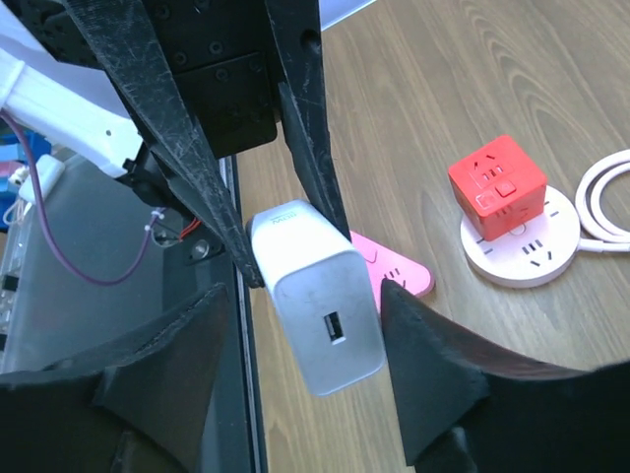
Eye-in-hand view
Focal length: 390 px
Q: camera distance: the spot at pixel (115,442) less than the red cube socket near (497,187)? Return JSON.
A: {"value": true}
Q: Does the spot at pixel (165,106) lie farther from the camera than the spot at pixel (136,190)? Return JSON.
A: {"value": false}
Q: Estimate depth: the spot at pixel (245,216). Give it in inches. Return JSON.
A: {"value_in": 21.9}
Q: Tell me the distance between the red cube socket near (497,187) and the spot at pixel (115,442). Give it in inches. Return JSON.
A: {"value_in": 12.5}
Q: In this picture, how far from the camera is the spot at pixel (170,304) (inches)? Return JSON.
A: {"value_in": 21.6}
Q: What's the 3D distance the spot at pixel (245,216) to the spot at pixel (170,304) (inches)? Return JSON.
A: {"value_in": 6.5}
